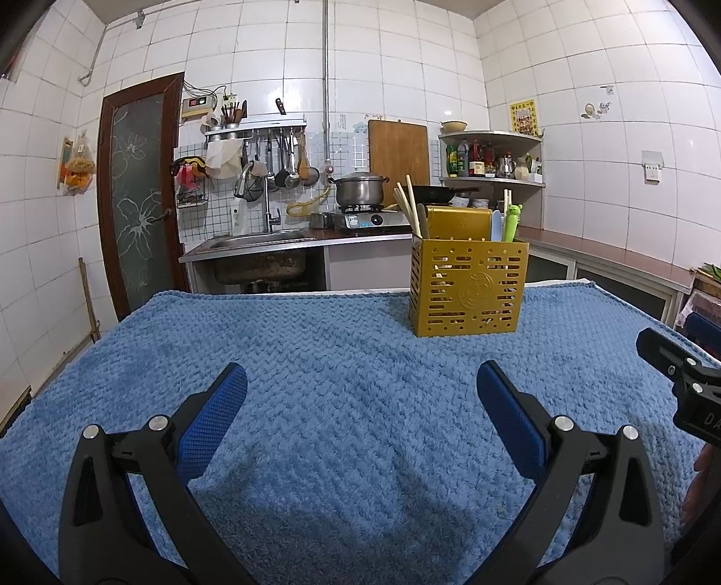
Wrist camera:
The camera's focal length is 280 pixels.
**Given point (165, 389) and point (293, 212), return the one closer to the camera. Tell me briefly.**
Going with point (165, 389).

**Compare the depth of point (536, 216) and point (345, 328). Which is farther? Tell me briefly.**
Point (536, 216) lies farther out.

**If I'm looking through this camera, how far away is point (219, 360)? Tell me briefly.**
Looks like 0.30 m.

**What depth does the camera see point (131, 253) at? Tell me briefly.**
It's 1.34 m away.

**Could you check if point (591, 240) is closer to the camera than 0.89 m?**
no

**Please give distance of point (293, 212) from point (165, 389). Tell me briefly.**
Roughly 1.43 m.

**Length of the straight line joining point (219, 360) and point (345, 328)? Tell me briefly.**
approx 0.17 m

